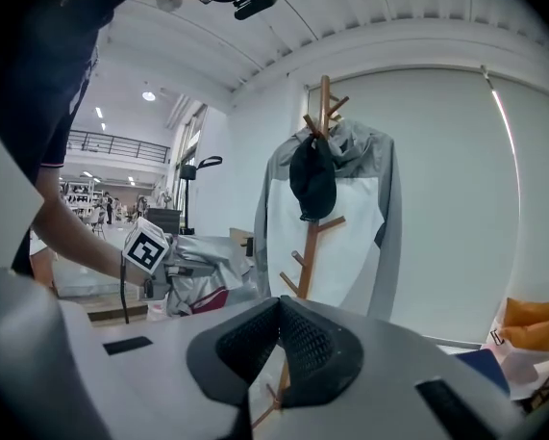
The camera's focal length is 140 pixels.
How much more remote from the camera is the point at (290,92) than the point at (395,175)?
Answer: 86.4 cm
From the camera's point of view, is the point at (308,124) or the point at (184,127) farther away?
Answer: the point at (184,127)
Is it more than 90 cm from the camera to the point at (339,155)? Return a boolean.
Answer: false
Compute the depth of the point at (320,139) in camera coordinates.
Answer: 37.8 cm
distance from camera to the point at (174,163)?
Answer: 483.0 cm
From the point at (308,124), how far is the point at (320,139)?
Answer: 5.9 cm
